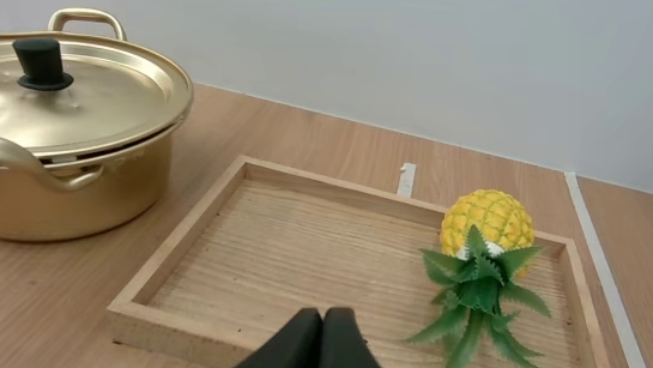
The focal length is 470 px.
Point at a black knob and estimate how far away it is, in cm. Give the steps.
Location: (37, 54)
Edge pixels: (39, 39), (46, 90)
Size in pixels = √((46 − 39)² + (90 − 39)²) = 51 px
Real size ≈ 2.9 cm
Distance = focal length × real size / size in pixels = 470 × 2.9 / 51 = 26.7 cm
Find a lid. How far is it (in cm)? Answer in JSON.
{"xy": [115, 94], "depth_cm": 29.4}
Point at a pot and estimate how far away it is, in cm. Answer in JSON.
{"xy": [89, 108], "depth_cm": 27.4}
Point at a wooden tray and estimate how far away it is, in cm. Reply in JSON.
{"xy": [248, 258], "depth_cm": 29.0}
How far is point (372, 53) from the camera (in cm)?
44.3
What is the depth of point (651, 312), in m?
0.331
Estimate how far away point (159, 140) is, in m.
0.278
